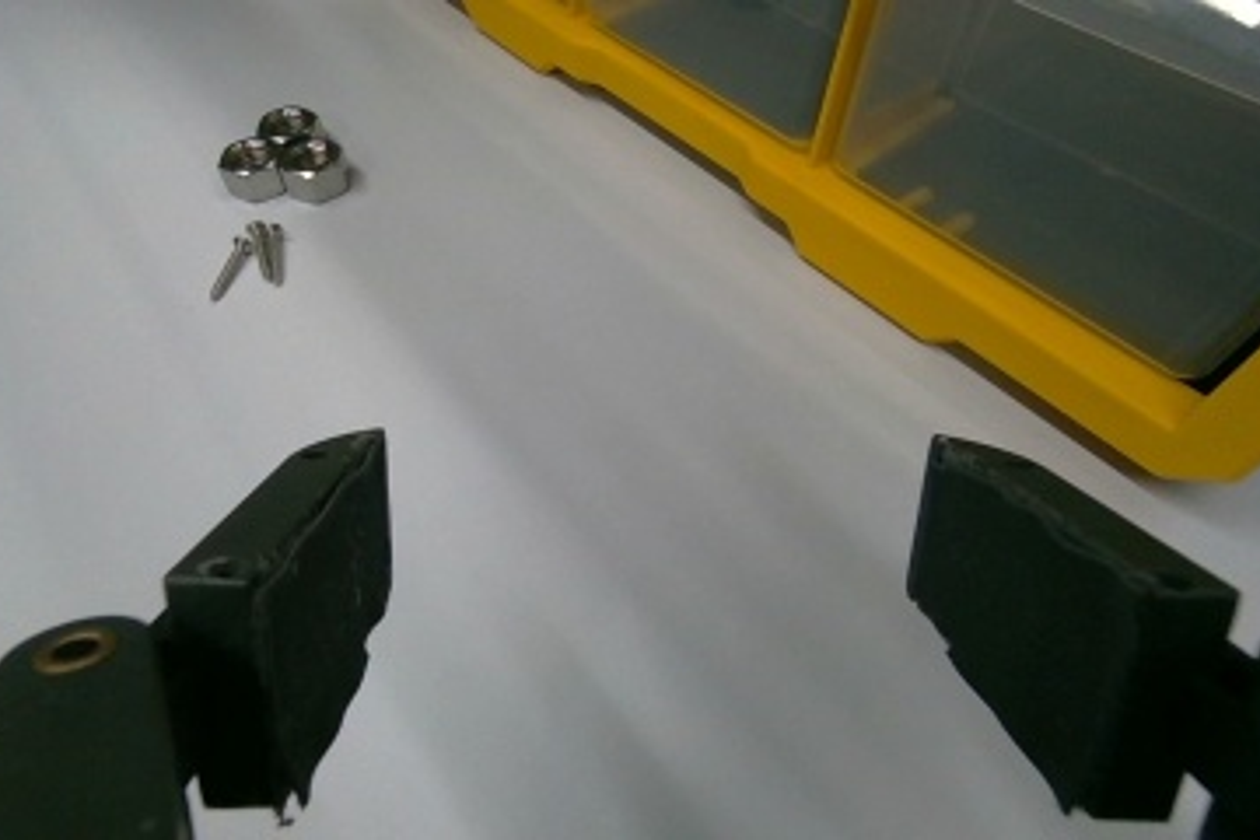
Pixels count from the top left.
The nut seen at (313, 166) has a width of 2.1 cm.
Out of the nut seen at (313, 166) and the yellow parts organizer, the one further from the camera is the nut.
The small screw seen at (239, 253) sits 24.8 cm from the camera.
